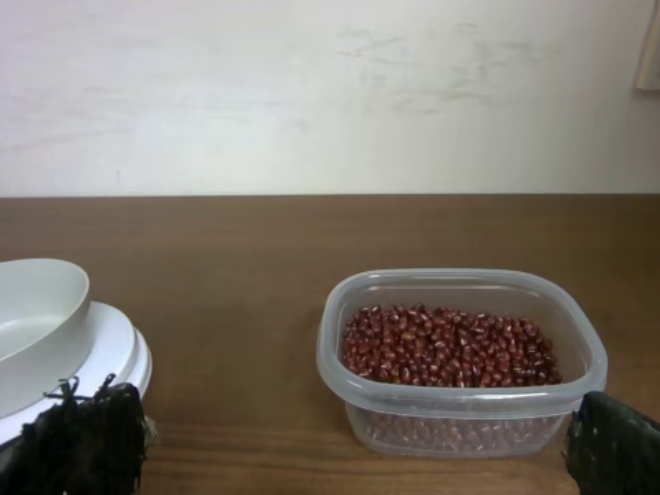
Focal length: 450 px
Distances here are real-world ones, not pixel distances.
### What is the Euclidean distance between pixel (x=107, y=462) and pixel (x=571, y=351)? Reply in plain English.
As the crow flies, pixel (x=107, y=462) to pixel (x=571, y=351) is 255 mm.

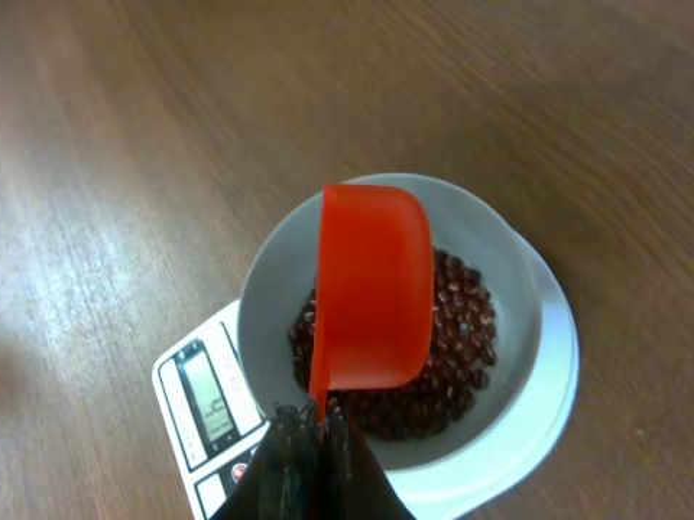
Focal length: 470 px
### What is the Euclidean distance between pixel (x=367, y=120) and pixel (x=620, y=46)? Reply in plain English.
As the crow flies, pixel (x=367, y=120) to pixel (x=620, y=46) is 159 mm.

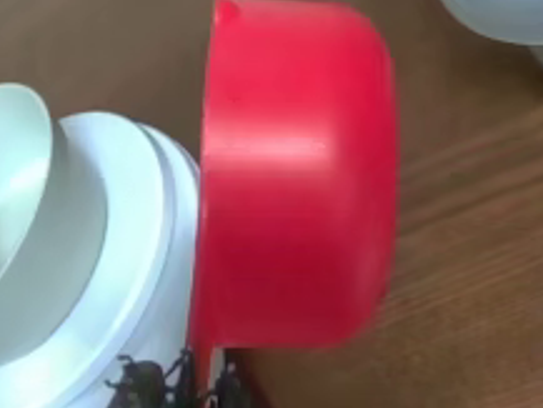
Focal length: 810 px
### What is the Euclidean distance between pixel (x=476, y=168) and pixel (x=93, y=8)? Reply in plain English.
As the crow flies, pixel (x=476, y=168) to pixel (x=93, y=8) is 294 mm.

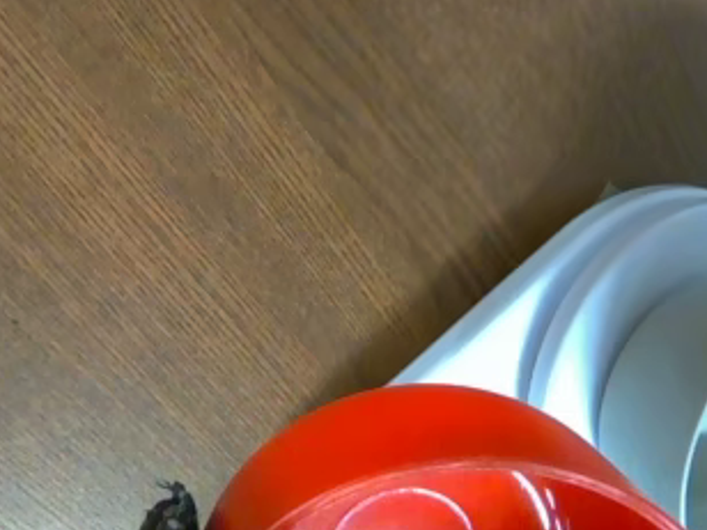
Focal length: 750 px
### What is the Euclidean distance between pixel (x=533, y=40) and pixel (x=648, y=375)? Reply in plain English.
As the crow flies, pixel (x=533, y=40) to pixel (x=648, y=375) is 126 mm.

